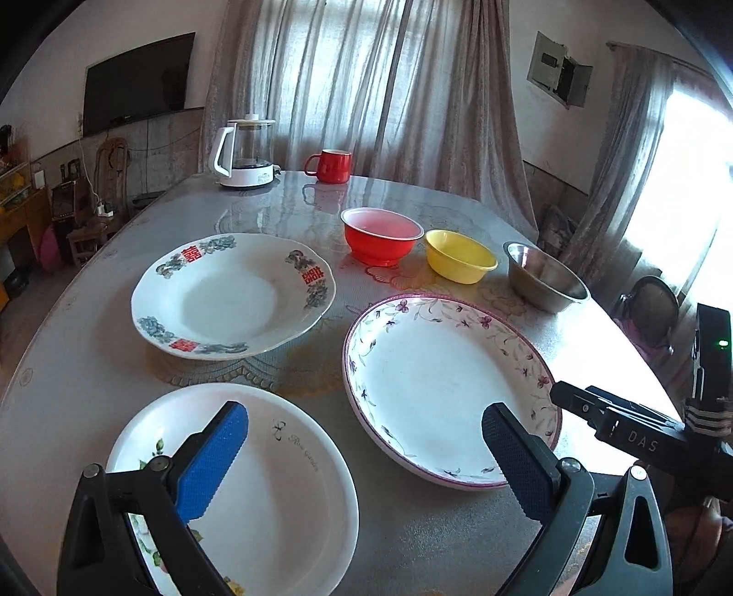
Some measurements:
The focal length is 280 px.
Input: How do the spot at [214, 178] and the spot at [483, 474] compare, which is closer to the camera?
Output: The spot at [483, 474]
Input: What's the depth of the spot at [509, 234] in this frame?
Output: About 65.3 cm
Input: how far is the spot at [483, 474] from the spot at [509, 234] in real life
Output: About 66.7 cm
